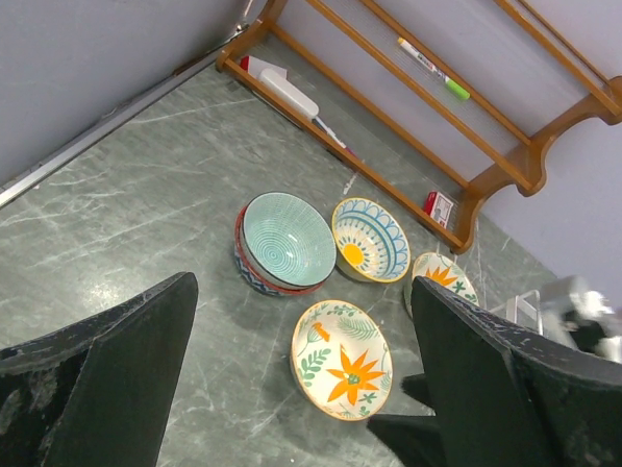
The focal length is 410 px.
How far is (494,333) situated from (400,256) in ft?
1.51

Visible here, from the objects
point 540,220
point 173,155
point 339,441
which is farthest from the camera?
point 540,220

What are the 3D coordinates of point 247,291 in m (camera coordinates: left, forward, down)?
(0.070, 0.451, 0.064)

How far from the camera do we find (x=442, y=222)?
0.68 m

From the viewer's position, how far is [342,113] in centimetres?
72.2

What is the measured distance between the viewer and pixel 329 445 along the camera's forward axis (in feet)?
1.35

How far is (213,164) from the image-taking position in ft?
1.69

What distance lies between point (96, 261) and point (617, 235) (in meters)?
0.85

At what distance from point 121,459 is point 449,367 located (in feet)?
0.28

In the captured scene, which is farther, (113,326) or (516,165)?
(516,165)

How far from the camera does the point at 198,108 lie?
0.55 m

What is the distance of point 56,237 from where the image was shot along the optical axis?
1.230 feet

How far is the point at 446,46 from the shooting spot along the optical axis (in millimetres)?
649

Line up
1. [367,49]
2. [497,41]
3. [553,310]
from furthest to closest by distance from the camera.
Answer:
[497,41] → [367,49] → [553,310]

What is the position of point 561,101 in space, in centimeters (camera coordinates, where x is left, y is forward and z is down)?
(-39.4, 64.1, -20.8)

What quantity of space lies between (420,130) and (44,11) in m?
0.61

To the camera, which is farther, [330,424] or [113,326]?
[330,424]

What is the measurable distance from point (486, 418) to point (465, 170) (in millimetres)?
755

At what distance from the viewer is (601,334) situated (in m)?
0.24

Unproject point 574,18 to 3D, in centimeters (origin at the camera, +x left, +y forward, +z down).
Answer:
(-37.0, 57.1, -30.2)

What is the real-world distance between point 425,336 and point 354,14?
636 millimetres

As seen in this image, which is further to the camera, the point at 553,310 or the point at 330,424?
the point at 330,424

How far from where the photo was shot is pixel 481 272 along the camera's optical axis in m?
0.71
